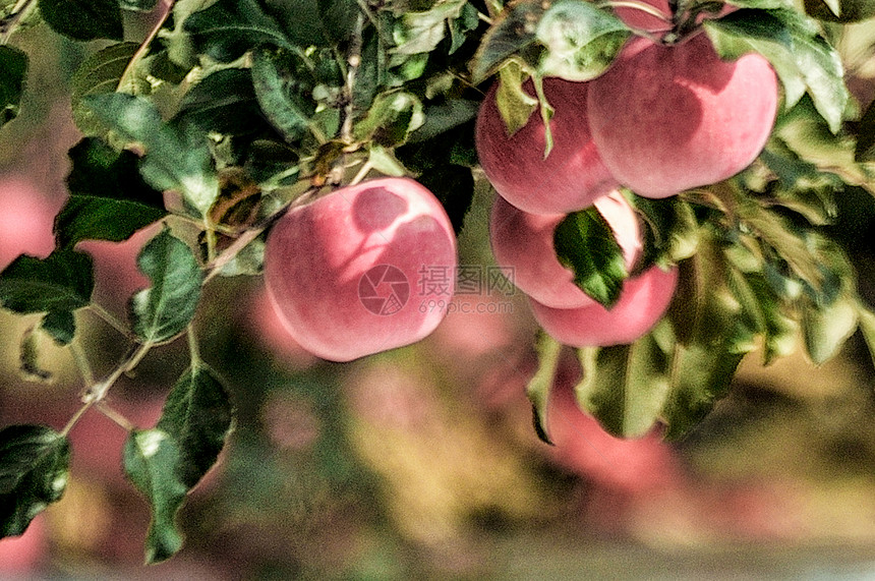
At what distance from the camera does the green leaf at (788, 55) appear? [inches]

I'd say 16.8 in.

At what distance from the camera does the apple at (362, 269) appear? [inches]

I'd say 20.9 in.

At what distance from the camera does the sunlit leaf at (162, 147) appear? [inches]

I'd say 19.1 in.

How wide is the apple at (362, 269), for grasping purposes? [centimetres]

About 7.5 cm across.

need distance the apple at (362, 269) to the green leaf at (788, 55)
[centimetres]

roughly 20.4 cm

